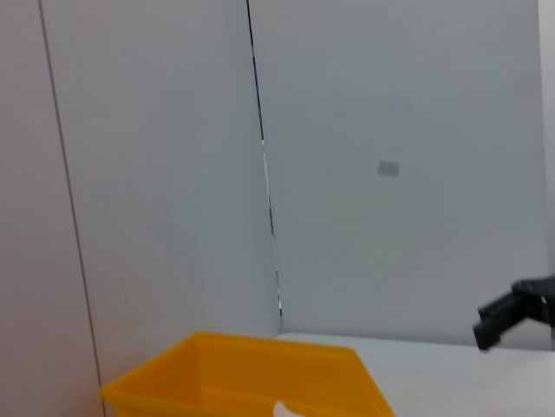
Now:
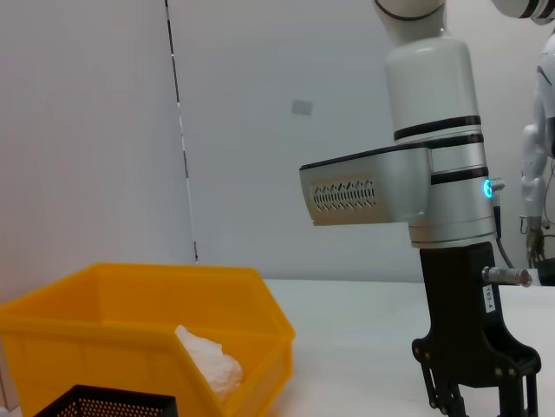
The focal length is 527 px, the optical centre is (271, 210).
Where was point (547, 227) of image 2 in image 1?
out of view
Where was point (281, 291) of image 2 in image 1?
[369, 353]
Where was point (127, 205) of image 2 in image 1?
[219, 265]
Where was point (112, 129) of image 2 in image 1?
[207, 194]
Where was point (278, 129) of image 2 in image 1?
[364, 187]
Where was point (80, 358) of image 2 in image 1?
out of view
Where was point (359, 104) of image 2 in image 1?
[448, 164]
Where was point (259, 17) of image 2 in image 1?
[346, 80]
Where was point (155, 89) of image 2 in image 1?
[245, 150]
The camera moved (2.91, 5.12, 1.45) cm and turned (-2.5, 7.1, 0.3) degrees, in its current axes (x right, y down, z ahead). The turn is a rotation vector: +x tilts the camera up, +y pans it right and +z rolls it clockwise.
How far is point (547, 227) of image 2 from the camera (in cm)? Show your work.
In image 1: out of view, so can't triangulate
Estimated depth: about 206.0 cm
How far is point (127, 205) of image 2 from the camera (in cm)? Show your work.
In image 1: (219, 265)
Lens distortion: small
With the camera's turn undone = (219, 265) rotated by (2.5, -7.1, -0.3) degrees = (152, 243)
Parallax in y = 243 - 205 = 38 px
Pixels from centre = 243 - 210 = 33 px
Depth = (focal length * move down - pixels from centre * move ahead) / parallax = (527 * 5.12 - 33 * 1.45) / 38 = (2698.24 - 47.85) / 38 = 2650.39 / 38 = 69.7 cm
